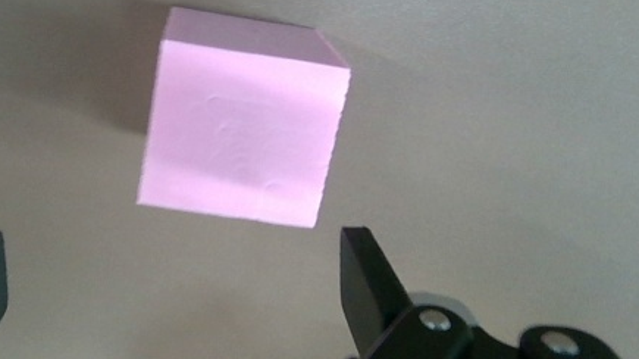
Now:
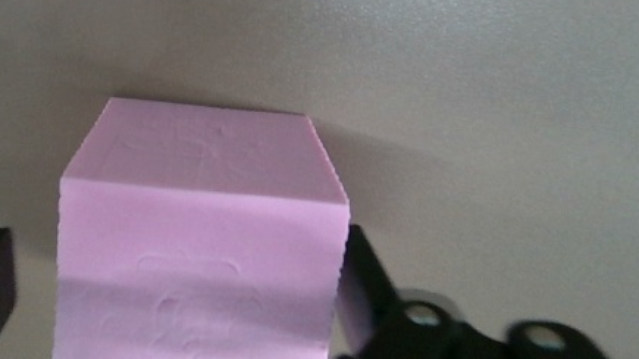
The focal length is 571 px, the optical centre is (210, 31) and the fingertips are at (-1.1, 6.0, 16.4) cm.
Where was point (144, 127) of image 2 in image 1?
[203, 23]
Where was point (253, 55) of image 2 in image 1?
out of view
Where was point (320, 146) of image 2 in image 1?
[327, 44]
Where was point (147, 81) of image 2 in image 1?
out of view
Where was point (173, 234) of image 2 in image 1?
[232, 83]
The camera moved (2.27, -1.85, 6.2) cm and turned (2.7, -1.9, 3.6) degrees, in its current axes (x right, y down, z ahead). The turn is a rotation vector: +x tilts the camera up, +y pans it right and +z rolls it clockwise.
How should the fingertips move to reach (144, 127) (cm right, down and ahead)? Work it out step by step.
Match in image 1: (203, 23)
Lens distortion: small
Without the rotation = (203, 23) rotated by (-2.7, 1.9, -3.6) degrees = (222, 50)
Disparity in x = 222 - 144 = 78 px
Pixels from centre = 222 - 210 = 12 px
Depth = (focal length * move right - pixels from centre * move ahead) / disparity = (571 * 2.27 - 12 * 6.2) / 78 = (1296.17 - 74.4) / 78 = 1221.77 / 78 = 15.7 cm
Right of the camera = (x - centre x) * depth / focal length = (144 - 210) * 15.7 / 571 = -1.8 cm
Down from the camera = (y - centre y) * depth / focal length = (127 - 31) * 15.7 / 571 = 2.6 cm
Offset = (right, down, depth) - fingertips = (-1.8, 2.6, 15.7) - (-1.1, 6.0, 16.4) = (-0.7, -3.4, -0.7) cm
Would the fingertips close on that exact spot? no
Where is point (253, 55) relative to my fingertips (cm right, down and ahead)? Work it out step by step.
Match in image 1: out of view, so can't triangulate
Depth by eye: about 17.1 cm
Right of the camera = (x - centre x) * depth / focal length = (253 - 210) * 17.1 / 571 = 1.3 cm
Down from the camera = (y - centre y) * depth / focal length = (55 - 31) * 17.1 / 571 = 0.7 cm
Offset = (right, down, depth) - fingertips = (1.3, 0.7, 17.1) - (-1.1, 6.0, 16.4) = (2.4, -5.3, 0.7) cm
Would the fingertips close on that exact spot? no
